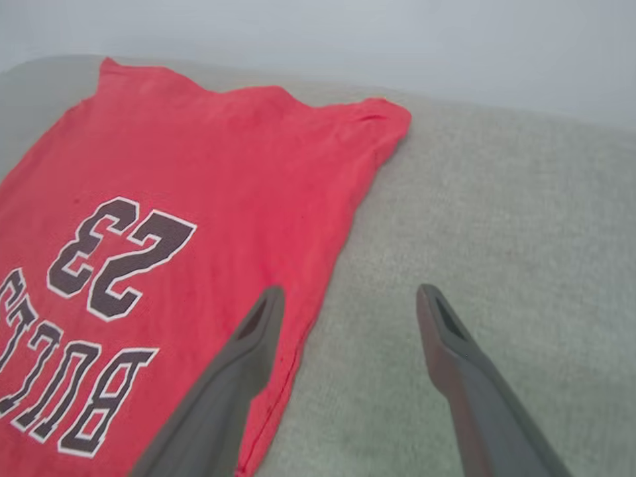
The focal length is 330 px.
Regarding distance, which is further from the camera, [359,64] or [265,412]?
[359,64]

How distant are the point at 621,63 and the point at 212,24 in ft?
1.70

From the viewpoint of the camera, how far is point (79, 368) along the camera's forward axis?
0.703ft

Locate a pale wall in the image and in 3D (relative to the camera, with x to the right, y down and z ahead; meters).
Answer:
(383,40), at (0.081, -0.246, 0.401)

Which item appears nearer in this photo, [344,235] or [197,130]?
[344,235]

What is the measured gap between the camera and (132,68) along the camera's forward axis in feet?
1.33

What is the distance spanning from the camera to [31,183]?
31.7 centimetres

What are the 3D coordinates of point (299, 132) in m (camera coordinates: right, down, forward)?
(-0.016, -0.091, 0.283)

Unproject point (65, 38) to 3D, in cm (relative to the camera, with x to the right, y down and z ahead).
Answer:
(-49.3, -39.2, 65.4)

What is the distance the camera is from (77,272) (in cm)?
24.9

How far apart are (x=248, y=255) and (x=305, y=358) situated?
79 mm

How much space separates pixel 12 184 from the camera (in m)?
0.33

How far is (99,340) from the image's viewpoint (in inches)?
8.64

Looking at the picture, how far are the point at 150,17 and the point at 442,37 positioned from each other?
0.45 metres

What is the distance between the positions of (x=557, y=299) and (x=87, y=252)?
0.32 meters

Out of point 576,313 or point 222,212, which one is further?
point 222,212

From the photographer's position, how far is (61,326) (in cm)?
23.1

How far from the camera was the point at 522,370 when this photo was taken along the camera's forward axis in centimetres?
16.0
